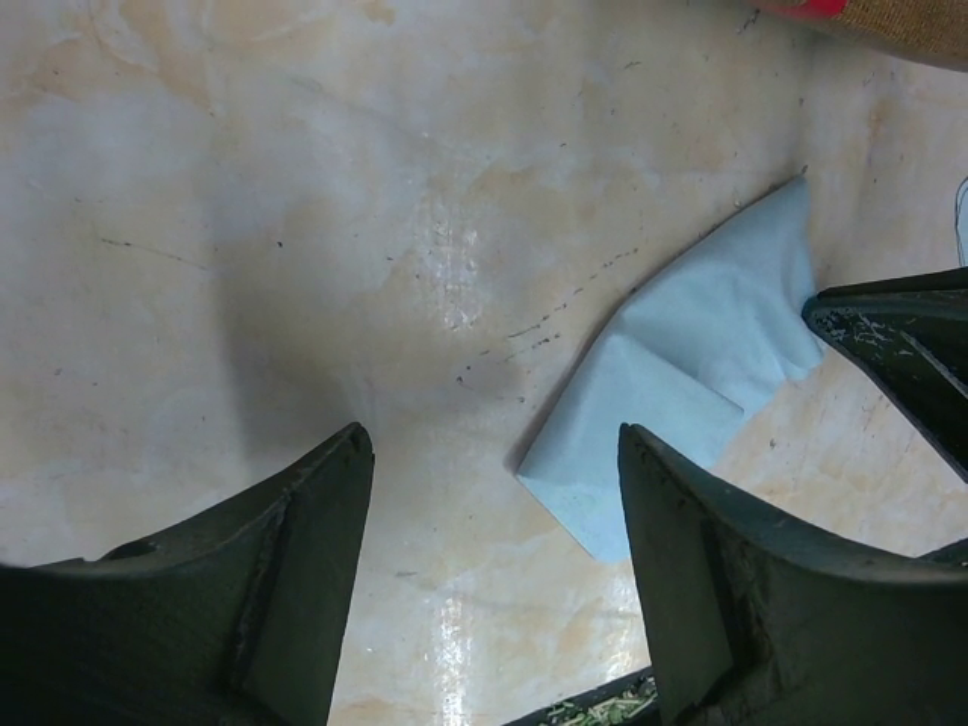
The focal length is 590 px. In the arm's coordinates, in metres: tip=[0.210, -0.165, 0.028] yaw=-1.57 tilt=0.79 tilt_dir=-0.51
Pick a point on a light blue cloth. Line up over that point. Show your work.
Light blue cloth: pixel (704, 344)
Going straight down, the gripper lands at: (465, 419)
Offset right in the image ≈ 0.085 m
Offset up in the image ≈ 0.015 m
Image right, in the arm's axes = (cos(yaw), sin(yaw)) = (cos(-1.57), sin(-1.57)) = (0.001, -1.000)
Image up, in the arm's axes = (-sin(yaw), cos(yaw)) = (1.000, 0.001)
Move = offset right × image right + offset up × image up = 0.085 × (0.001, -1.000) + 0.015 × (1.000, 0.001) = (0.015, -0.085) m
New position = tip + move = (0.210, -0.165) + (0.015, -0.085) = (0.225, -0.250) m
Distance to move = √(0.015² + (-0.085)²) = 0.086 m
Lined up before moving (within 0.02 m)? 0.086 ≥ 0.02, so no
